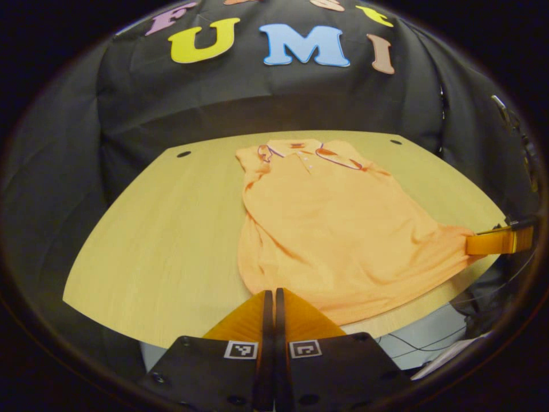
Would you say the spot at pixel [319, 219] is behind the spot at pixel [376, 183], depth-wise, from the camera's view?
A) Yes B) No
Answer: B)
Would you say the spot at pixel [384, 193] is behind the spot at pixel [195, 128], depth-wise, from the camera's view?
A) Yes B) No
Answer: B)
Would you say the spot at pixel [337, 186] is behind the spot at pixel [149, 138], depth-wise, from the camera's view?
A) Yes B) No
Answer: B)
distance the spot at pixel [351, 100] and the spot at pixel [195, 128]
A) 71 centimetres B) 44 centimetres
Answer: A)
